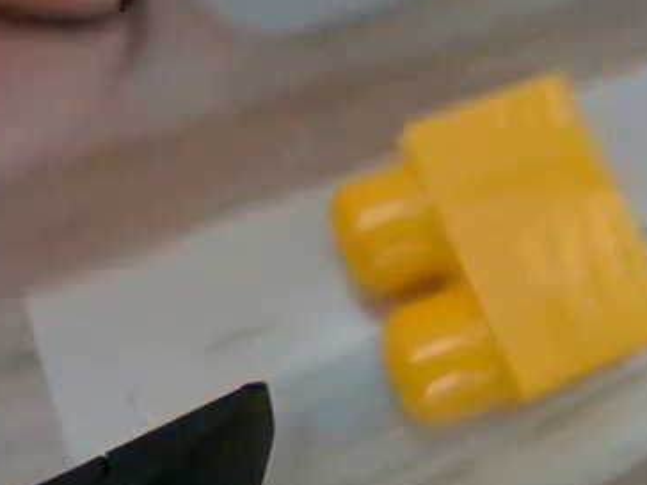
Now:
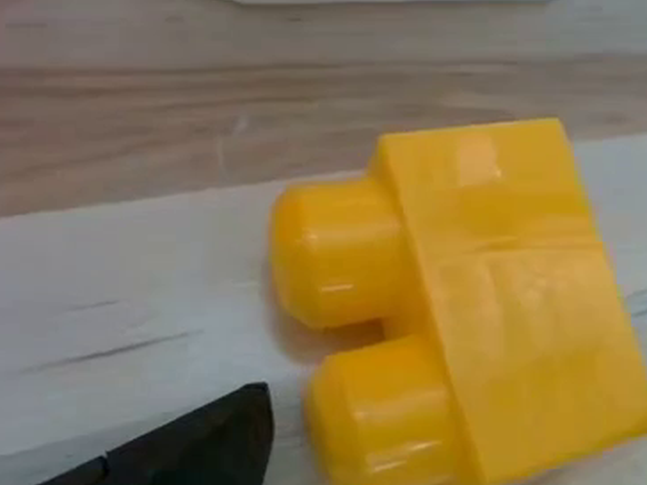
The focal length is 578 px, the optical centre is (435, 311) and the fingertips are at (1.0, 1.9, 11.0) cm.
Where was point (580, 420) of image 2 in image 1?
[601, 338]
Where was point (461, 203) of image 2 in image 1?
[477, 173]
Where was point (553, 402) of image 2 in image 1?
[577, 326]
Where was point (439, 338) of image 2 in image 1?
[472, 287]
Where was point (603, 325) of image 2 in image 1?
[614, 255]
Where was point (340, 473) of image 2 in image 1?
[409, 405]
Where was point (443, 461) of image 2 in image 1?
[491, 385]
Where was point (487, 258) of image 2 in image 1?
[505, 214]
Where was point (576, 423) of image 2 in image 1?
[599, 341]
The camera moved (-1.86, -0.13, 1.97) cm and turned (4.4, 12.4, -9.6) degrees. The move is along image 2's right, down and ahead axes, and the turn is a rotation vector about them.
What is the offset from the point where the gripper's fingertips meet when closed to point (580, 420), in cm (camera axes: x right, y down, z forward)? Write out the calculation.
Same point in image 1: (601, 338)
Lens distortion: small
With the camera's turn undone = (601, 338) rotated by (-4.4, -12.4, 9.6) degrees = (463, 397)
Shift in x = 463 - 580 = -117 px
Pixels from centre = 463 - 435 = 28 px
Depth = (focal length × move right - pixels from centre × move ahead) / shift = (578 × (-1.86) - 28 × 1.97) / (-117) = (-1075.08 - 55.16) / (-117) = -1130.24 / (-117) = 9.7 cm
Right of the camera = (x - centre x) × depth / focal length = (580 - 435) × 9.7 / 578 = 2.4 cm
Down from the camera = (y - centre y) × depth / focal length = (420 - 311) × 9.7 / 578 = 1.8 cm
Offset = (right, down, depth) - fingertips = (2.4, 1.8, 9.7) - (1.0, 1.9, 11.0) = (1.4, -0.1, -1.3) cm
Between the fingers? yes
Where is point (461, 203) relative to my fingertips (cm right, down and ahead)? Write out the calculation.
Same point in image 1: (477, 173)
Lens distortion: small
With the camera's turn undone = (477, 173) rotated by (-4.4, -12.4, 9.6) degrees = (371, 217)
Shift in x = 371 - 461 = -90 px
Pixels from centre = 371 - 435 = -64 px
Depth = (focal length × move right - pixels from centre × move ahead) / shift = (578 × (-1.86) - (-64) × 1.97) / (-90) = (-1075.08 - (-126.08)) / (-90) = -949 / (-90) = 10.5 cm
Right of the camera = (x - centre x) × depth / focal length = (461 - 435) × 10.5 / 578 = 0.5 cm
Down from the camera = (y - centre y) × depth / focal length = (203 - 311) × 10.5 / 578 = -2.0 cm
Offset = (right, down, depth) - fingertips = (0.5, -2.0, 10.5) - (1.0, 1.9, 11.0) = (-0.5, -3.9, -0.5) cm
Between the fingers? no
